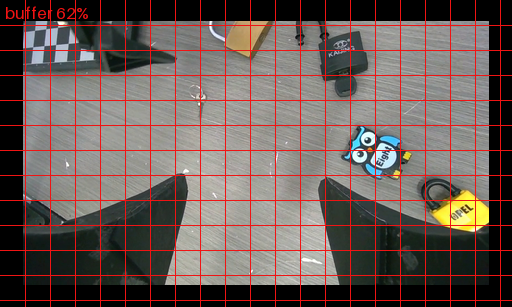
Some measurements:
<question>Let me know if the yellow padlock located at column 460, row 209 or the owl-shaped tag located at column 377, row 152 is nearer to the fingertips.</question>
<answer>the owl-shaped tag</answer>
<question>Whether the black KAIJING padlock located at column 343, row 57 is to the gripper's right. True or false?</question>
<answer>true</answer>
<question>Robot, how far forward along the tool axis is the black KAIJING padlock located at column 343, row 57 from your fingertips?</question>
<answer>20.3 centimeters</answer>
